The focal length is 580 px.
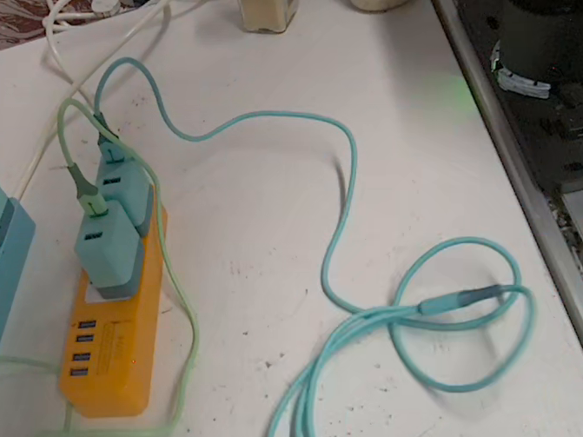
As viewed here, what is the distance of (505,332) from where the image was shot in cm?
36.1

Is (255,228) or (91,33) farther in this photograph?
(91,33)

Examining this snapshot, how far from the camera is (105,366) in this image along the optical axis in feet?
1.116

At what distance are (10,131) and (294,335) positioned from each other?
36.6cm

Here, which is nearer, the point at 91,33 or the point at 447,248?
the point at 447,248

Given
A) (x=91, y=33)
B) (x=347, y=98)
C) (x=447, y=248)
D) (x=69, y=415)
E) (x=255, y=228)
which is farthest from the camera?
(x=91, y=33)

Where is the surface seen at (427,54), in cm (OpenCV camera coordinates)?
(9.9, -12.2, 51.0)

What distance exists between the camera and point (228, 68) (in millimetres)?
544

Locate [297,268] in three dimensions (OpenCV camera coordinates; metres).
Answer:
(0.000, 0.031, 0.402)

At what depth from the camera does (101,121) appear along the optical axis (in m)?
0.501

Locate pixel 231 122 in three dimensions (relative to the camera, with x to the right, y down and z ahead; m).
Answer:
(-0.054, -0.076, 0.499)

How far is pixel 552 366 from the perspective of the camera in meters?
0.347

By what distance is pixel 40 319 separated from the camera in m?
0.404

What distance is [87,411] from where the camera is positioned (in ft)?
1.137

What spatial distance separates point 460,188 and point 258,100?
6.96 inches

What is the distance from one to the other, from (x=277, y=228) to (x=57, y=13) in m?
0.475

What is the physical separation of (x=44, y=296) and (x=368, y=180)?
0.825 ft

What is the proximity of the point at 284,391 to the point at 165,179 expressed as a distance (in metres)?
0.199

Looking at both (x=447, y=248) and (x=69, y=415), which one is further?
(x=447, y=248)

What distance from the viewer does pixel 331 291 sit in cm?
38.7

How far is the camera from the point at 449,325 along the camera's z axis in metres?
0.367

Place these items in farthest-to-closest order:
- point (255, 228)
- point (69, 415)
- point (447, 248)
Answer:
1. point (255, 228)
2. point (447, 248)
3. point (69, 415)

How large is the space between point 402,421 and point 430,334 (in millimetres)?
53
